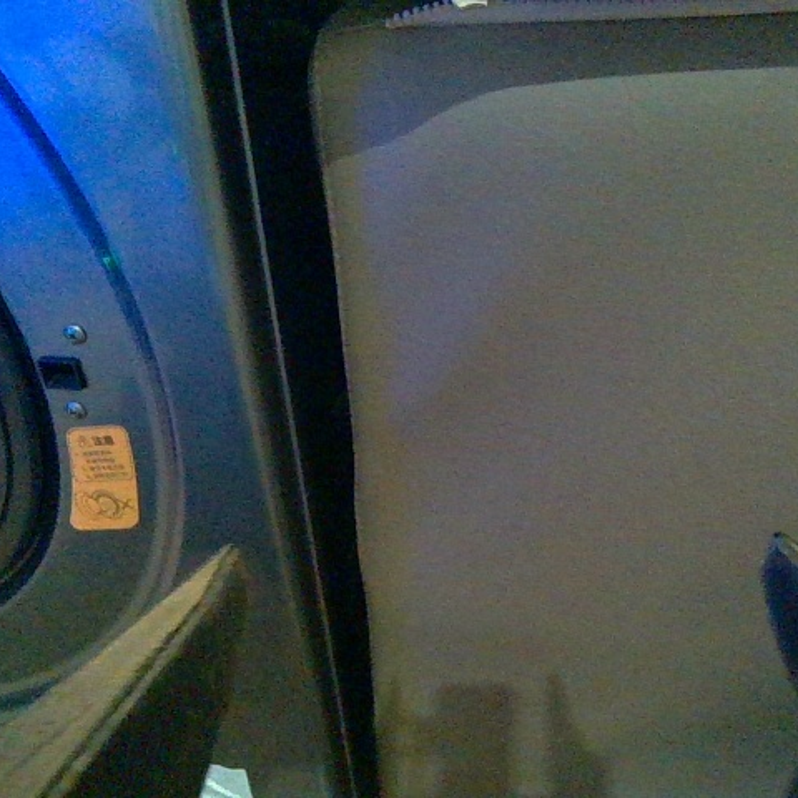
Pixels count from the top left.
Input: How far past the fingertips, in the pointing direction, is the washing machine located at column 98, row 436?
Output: ~7in
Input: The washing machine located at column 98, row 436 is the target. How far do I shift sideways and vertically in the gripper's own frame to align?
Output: left by 7in; down by 4in
